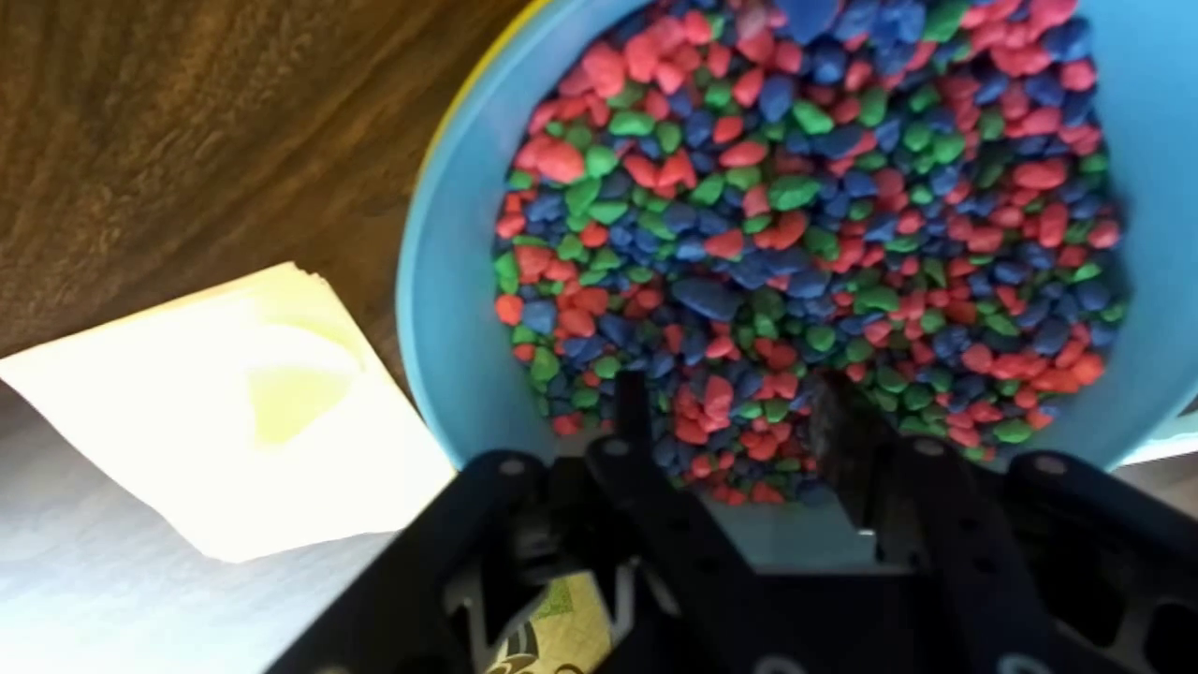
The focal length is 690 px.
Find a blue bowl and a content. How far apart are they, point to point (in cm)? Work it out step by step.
Blue bowl: pixel (459, 310), depth ~ 15.4 cm
Content: pixel (796, 216), depth ~ 15.1 cm
Offset across the image ~ 7.8 cm
Depth offset = 15.4 - 15.1 = 0.3 cm
Total distance = sqrt(offset across the image**2 + depth offset**2) = sqrt(7.8**2 + 0.3**2) = 7.8 cm
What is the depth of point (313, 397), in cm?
24.1
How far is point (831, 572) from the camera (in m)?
0.097
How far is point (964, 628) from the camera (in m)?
0.075
